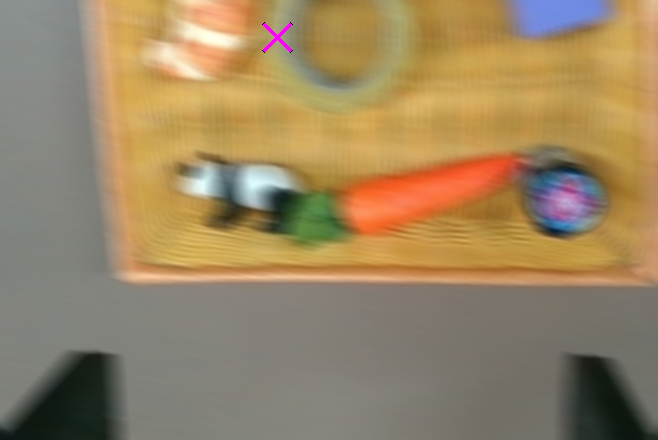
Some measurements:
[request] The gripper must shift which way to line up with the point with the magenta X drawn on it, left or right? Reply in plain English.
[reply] Left, judging by the image.
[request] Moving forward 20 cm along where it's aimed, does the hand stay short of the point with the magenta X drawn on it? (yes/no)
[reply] yes
